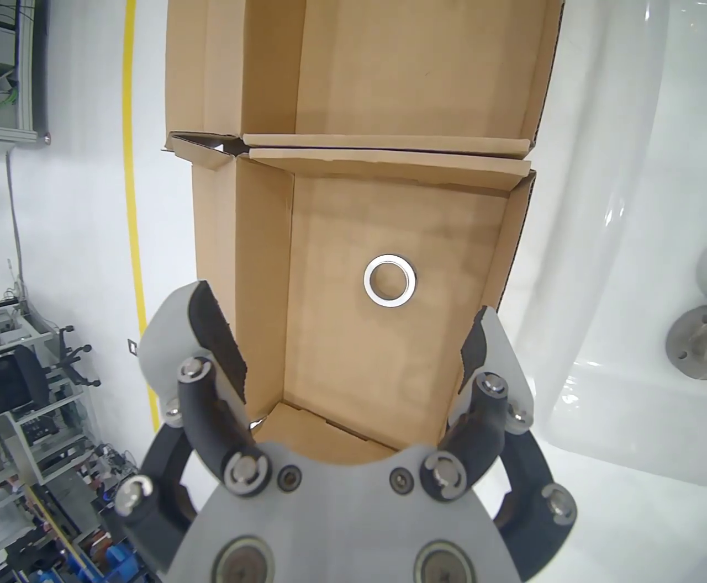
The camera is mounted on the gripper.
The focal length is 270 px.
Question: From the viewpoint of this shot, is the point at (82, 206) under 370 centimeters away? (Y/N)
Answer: Y.

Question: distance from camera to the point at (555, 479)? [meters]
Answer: Estimated at 0.235 meters.

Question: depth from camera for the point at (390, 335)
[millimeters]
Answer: Around 272 millimeters.

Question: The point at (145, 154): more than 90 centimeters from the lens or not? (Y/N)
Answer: Y.

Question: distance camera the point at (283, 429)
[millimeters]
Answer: 324 millimeters, roughly.

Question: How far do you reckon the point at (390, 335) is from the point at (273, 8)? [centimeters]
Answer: The distance is about 31.1 centimeters.

